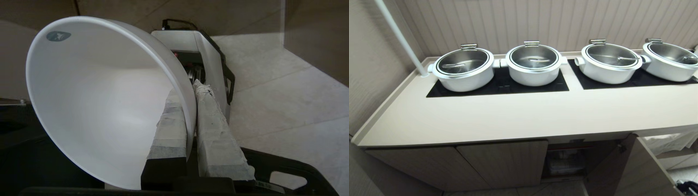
1. Which is farther away in this picture, pixel column 300, row 14 or pixel column 287, row 36?
pixel column 287, row 36
2. what's the real distance pixel column 335, row 166 to pixel column 262, row 81
Report lengths in cm. Round it. Leave out the unit.
75
3. Quick one: depth of pixel column 111, row 14 in cm? Round it. Leave out the unit.
115
4. Please determine how far apart pixel column 270, row 67 and pixel column 296, row 150 are. Report lengths in cm. Round it. Leave out the unit.
61
5. If you measured straight from pixel column 300, row 14 to pixel column 287, row 36 with a ruler, what would you get in cm? Round it. Leave out the unit.
22
